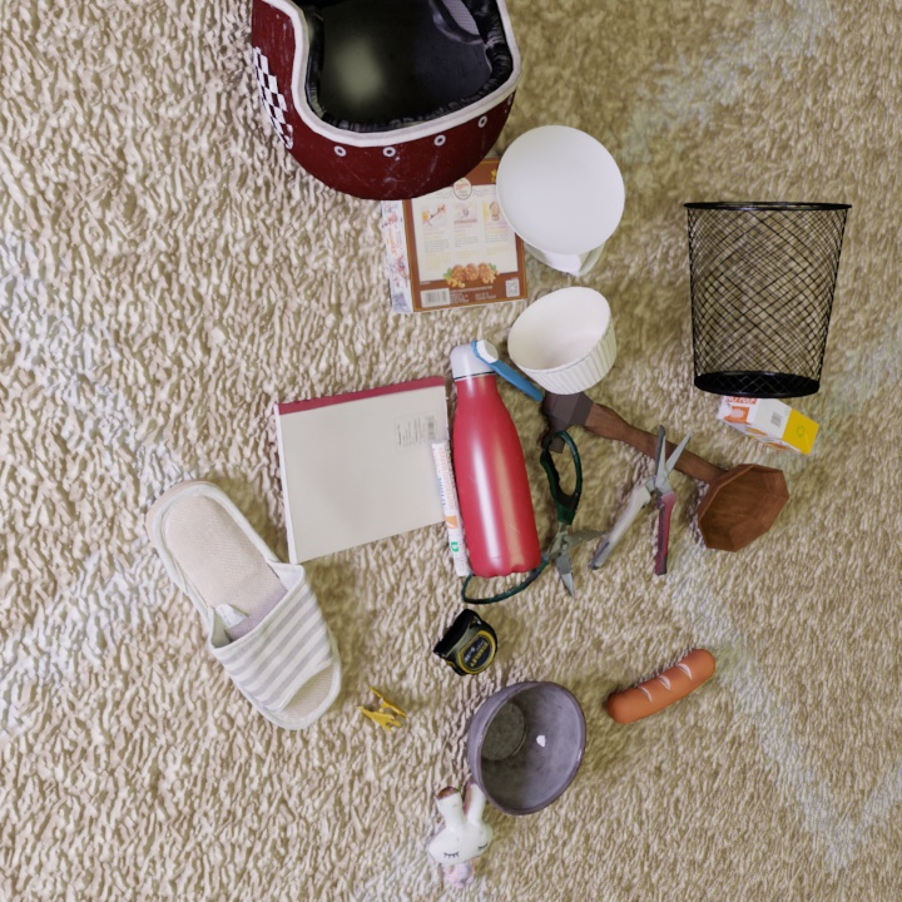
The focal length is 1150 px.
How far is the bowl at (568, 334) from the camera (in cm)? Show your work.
Edge pixels: (506, 340), (616, 341)
Actual span across the view ≈ 11.6 cm
Span in the image = √((616 - 506)² + (341 - 340)²) = 110 px
Distance = focal length × actual span / span in the image = 1150 × 11.6 / 110 = 121.3 cm
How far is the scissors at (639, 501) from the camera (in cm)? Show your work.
Edge pixels: (685, 434), (661, 575)
Actual span across the view ≈ 16.6 cm
Span in the image = √((685 - 661)² + (575 - 434)²) = 143 px
Distance = focal length × actual span / span in the image = 1150 × 16.6 / 143 = 133.5 cm
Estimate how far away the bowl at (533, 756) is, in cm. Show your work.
Edge pixels: (526, 681), (526, 814)
Actual span across the view ≈ 14.4 cm
Span in the image = 814 - 681 = 133 px
Distance = focal length × actual span / span in the image = 1150 × 14.4 / 133 = 124.5 cm
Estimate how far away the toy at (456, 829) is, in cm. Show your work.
Edge pixels: (469, 783), (452, 887)
Actual span across the view ≈ 11.4 cm
Span in the image = √((469 - 452)² + (887 - 783)²) = 105 px
Distance = focal length × actual span / span in the image = 1150 × 11.4 / 105 = 124.9 cm
